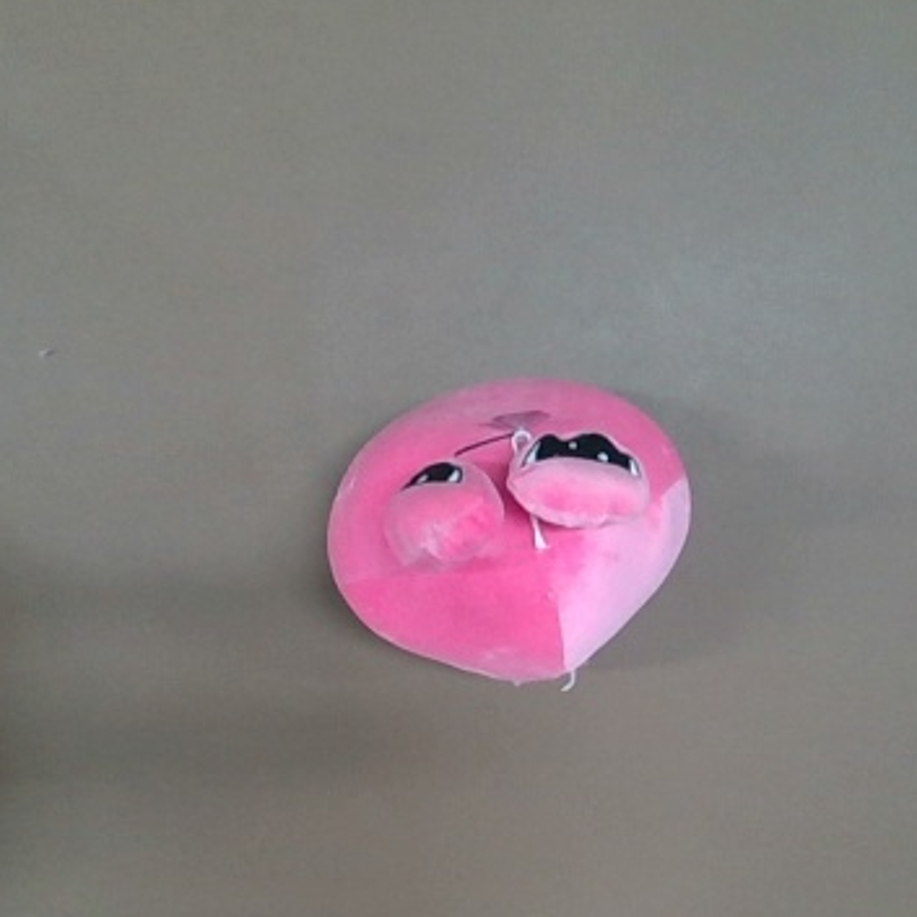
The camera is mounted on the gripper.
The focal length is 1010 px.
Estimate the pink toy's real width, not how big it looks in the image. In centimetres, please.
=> 16.5 cm
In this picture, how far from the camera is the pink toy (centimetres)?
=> 44.0 cm
